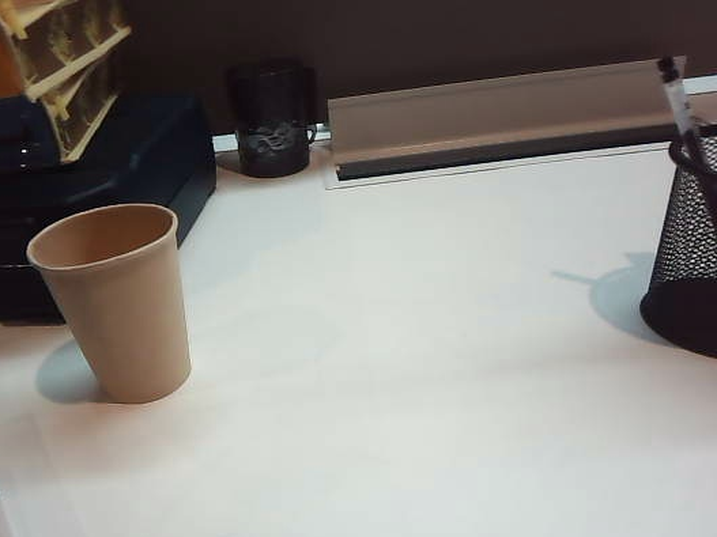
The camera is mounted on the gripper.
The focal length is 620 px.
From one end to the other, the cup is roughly 10.8 cm.
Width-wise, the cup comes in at 6.1 cm.
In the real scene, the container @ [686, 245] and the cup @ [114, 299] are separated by 29.2 cm, point to point.
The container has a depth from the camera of 32.0 cm.
